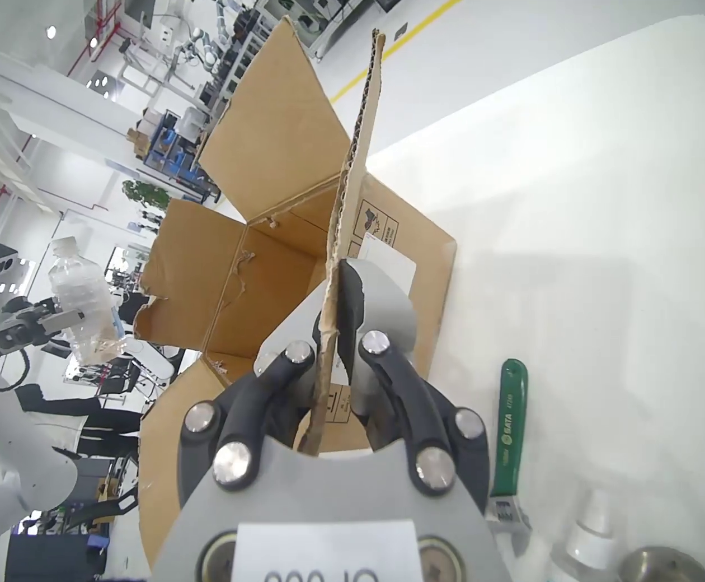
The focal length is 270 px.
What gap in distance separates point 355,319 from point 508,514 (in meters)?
0.231

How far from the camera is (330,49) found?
2769mm

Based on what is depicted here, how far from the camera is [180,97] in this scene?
4476 millimetres

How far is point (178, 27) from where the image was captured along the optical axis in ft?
13.782

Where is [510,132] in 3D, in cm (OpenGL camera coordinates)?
(18.1, 18.2, -29.8)

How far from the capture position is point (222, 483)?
5.3cm

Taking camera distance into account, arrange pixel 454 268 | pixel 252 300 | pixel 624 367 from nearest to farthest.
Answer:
pixel 624 367
pixel 454 268
pixel 252 300

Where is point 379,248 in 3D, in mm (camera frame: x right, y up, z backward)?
(19, 33, -207)

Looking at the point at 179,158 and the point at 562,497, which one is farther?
the point at 179,158

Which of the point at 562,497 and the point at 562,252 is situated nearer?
the point at 562,497

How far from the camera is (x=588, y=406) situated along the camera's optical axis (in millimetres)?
193

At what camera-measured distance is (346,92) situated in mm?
2143

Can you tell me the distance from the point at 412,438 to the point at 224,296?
1.531 feet

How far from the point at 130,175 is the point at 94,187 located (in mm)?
1150

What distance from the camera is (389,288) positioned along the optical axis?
10.5 cm

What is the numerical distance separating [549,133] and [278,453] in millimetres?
359

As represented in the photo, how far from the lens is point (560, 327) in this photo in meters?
0.220
